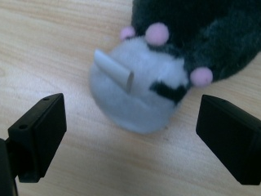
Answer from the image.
What's the as-the-crow-flies distance from the point at (165, 24) to the plush toy at pixel (172, 69)?
=> Roughly 2.1 centimetres.
Would the plush toy at pixel (172, 69) be more than 7 centimetres from the camera in this shot? Write 1 for yes and 0 for no.
=> 1
So how far away from us is the point at (50, 110) in this picture?
=> Roughly 7.6 centimetres.
